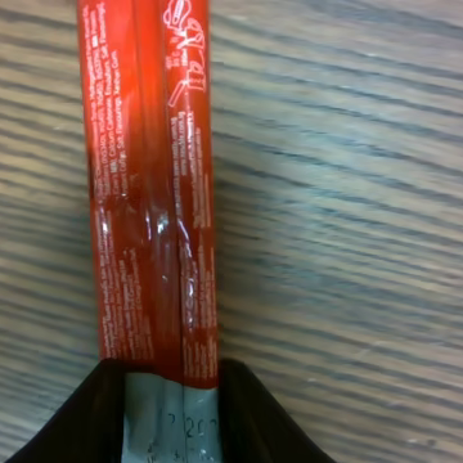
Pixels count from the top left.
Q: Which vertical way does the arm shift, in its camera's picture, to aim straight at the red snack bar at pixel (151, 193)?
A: up
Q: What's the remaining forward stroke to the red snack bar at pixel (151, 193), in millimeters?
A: 9
